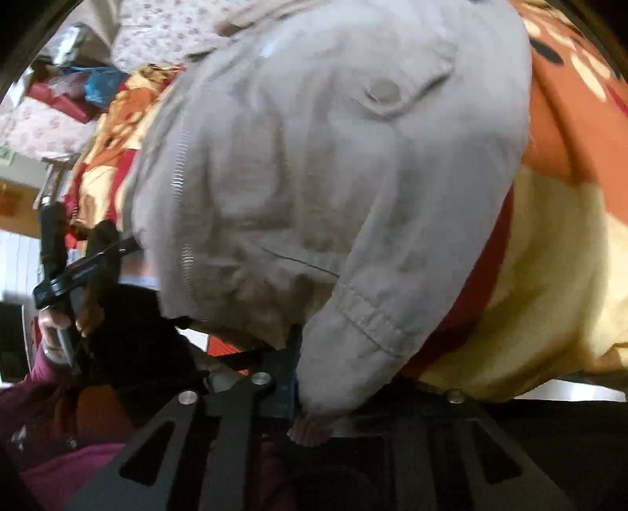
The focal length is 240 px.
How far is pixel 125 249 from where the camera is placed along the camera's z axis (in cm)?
22.9

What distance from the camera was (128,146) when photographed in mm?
341

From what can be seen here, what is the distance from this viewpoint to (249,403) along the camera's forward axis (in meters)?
0.066

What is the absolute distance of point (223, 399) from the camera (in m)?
0.069

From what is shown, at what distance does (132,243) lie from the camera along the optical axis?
23.3cm
